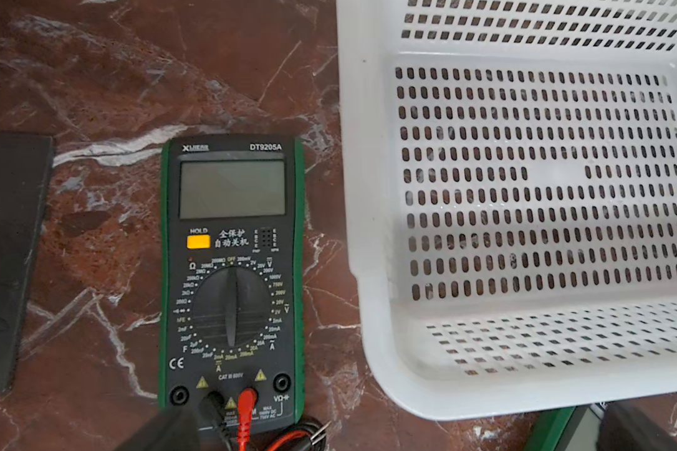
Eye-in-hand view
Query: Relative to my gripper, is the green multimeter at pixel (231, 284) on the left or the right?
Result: left
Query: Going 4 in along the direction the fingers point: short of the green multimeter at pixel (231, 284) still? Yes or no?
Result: yes
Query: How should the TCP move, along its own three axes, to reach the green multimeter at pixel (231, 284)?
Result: left 3.9 in, down 2.8 in and forward 5.4 in
